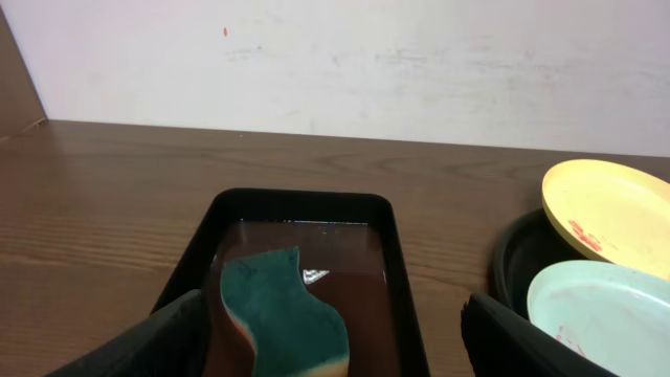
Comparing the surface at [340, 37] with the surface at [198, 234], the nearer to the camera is the surface at [198, 234].
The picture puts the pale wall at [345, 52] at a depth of 523mm.
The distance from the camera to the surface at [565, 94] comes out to 554mm.
